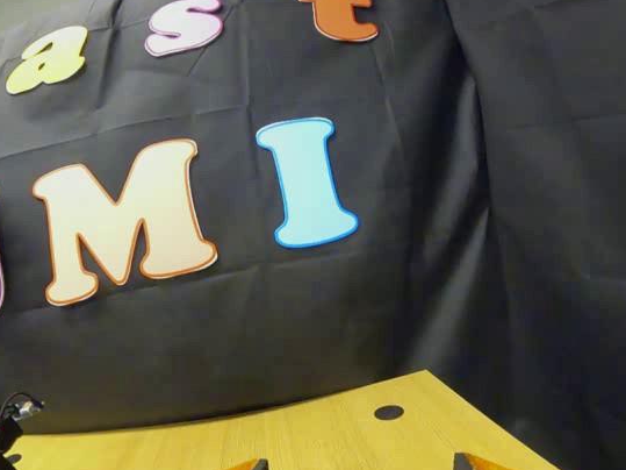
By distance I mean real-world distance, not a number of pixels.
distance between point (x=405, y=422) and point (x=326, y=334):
262 mm
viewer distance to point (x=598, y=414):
519 mm
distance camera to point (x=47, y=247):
645 mm
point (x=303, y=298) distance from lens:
724 mm
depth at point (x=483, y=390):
788 mm
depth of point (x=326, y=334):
724 mm
